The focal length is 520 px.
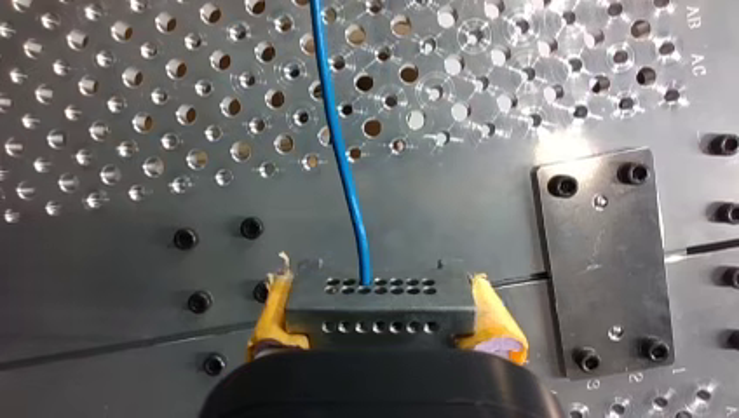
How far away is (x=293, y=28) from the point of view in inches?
8.96

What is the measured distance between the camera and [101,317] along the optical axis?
247mm

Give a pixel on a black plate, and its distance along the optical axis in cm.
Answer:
(605, 262), 23.4 cm

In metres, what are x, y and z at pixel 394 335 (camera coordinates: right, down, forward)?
(0.005, 0.023, 0.107)

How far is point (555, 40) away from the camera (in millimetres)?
226

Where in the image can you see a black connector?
(379,300)

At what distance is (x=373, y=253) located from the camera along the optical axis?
9.47 inches

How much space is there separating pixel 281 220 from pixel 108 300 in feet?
0.295

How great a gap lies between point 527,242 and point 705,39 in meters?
0.114

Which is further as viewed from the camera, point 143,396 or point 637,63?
point 143,396

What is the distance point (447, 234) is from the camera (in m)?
0.239

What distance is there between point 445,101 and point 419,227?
0.186ft

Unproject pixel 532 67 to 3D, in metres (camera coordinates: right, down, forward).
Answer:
(0.069, -0.068, 0.228)

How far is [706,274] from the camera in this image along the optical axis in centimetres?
23.8

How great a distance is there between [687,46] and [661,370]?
0.476 feet

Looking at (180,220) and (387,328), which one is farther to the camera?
(180,220)

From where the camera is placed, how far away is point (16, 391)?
0.253 m

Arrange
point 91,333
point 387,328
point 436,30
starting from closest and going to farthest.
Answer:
1. point 387,328
2. point 436,30
3. point 91,333

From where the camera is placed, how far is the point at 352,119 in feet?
0.763

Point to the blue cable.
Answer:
[338,148]
